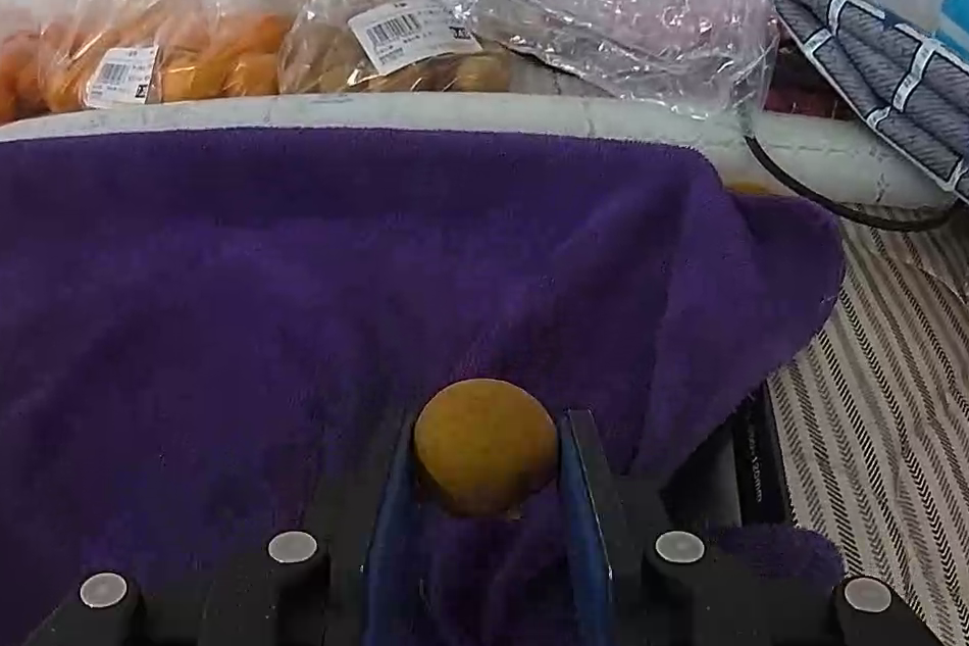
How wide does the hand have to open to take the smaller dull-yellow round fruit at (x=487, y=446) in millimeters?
Around 25 millimetres
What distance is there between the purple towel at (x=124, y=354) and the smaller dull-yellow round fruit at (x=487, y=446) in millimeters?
Around 135 millimetres
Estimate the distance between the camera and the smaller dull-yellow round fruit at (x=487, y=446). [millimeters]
Around 105 millimetres
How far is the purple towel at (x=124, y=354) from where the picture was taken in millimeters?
Around 176 millimetres
